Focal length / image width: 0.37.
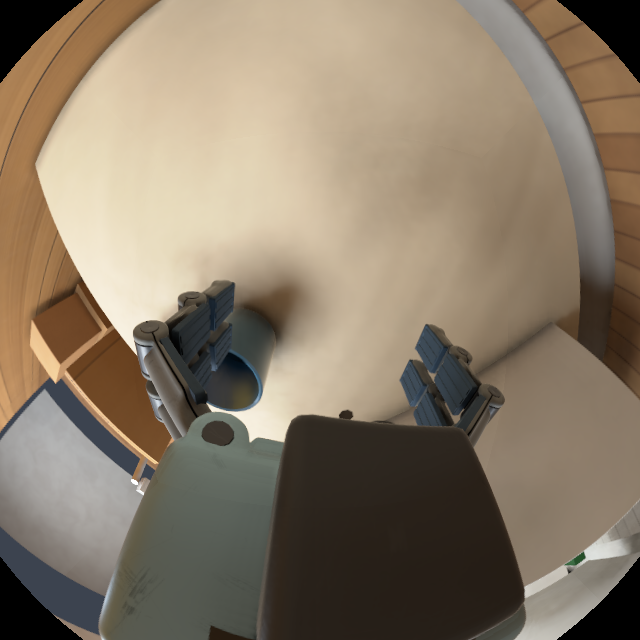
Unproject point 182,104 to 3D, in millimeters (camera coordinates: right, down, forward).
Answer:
(-164, -257, 169)

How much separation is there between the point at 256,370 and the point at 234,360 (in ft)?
0.378

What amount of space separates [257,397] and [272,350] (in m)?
0.063

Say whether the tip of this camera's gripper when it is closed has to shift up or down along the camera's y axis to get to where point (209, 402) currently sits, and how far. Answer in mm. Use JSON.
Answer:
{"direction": "down", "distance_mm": 82}

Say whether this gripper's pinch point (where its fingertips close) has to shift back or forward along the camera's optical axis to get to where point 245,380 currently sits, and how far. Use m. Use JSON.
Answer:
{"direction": "forward", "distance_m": 0.135}

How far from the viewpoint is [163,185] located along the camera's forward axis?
21.5 cm

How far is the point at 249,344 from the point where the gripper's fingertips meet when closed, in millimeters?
108

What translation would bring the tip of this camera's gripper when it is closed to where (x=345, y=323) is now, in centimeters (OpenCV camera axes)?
(2.7, -0.6, 14.2)

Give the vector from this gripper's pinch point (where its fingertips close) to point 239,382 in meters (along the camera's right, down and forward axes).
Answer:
(-0.104, 0.068, 0.132)

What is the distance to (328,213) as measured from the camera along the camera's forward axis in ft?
0.772

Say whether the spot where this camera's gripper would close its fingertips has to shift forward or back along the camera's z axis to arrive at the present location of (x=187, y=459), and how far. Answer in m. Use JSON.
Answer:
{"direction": "back", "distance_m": 0.112}

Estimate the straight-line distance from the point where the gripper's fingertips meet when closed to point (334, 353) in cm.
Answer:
16.6

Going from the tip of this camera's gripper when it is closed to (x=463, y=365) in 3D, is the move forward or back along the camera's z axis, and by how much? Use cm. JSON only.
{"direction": "back", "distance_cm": 4.6}

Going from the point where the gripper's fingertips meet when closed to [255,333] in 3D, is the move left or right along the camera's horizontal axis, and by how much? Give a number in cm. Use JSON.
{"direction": "left", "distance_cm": 7.3}

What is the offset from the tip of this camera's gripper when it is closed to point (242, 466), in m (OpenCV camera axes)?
(-0.019, 0.019, -0.109)

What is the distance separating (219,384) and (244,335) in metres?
0.084

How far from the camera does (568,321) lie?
279 mm

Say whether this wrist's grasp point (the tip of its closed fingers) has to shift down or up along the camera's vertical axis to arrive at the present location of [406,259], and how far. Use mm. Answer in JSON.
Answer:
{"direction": "up", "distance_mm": 79}

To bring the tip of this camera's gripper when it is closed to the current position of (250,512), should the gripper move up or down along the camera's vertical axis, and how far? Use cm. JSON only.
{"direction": "down", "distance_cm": 2.4}

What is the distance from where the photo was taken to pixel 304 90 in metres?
0.171
